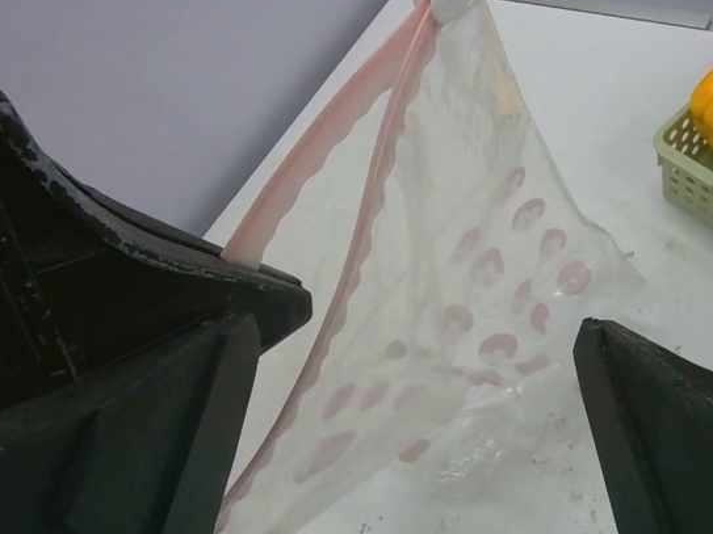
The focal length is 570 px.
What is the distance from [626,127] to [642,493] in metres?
0.519

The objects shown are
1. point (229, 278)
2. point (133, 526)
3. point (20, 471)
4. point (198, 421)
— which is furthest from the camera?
point (229, 278)

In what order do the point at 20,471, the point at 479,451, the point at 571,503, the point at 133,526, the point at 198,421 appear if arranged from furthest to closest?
the point at 479,451 → the point at 571,503 → the point at 198,421 → the point at 133,526 → the point at 20,471

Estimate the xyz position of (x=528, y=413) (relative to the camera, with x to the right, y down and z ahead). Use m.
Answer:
(0.140, 0.119, 0.449)

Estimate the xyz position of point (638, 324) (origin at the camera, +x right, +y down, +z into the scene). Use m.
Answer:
(0.233, 0.048, 0.445)

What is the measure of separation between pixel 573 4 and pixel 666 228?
335 millimetres

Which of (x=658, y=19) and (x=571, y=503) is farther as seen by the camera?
(x=658, y=19)

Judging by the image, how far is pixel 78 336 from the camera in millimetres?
134

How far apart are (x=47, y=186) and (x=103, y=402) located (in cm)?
4.2

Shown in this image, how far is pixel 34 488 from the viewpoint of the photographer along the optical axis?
7.2 cm

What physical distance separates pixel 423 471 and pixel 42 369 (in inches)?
15.46

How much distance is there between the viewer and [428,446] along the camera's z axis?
47.1cm

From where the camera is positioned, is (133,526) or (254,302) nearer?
(133,526)

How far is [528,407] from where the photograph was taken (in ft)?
1.482

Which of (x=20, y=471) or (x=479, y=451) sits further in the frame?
(x=479, y=451)

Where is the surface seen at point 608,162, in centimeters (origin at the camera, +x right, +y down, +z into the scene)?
(24.6, -10.2, 52.8)

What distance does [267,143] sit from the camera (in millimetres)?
751

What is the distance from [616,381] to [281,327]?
10.8 centimetres

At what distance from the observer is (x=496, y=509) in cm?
42.6

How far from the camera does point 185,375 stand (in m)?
0.112

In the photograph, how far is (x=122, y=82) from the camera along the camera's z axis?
1.927 ft

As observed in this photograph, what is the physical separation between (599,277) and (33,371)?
17.81 inches

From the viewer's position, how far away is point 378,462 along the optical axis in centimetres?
48.1
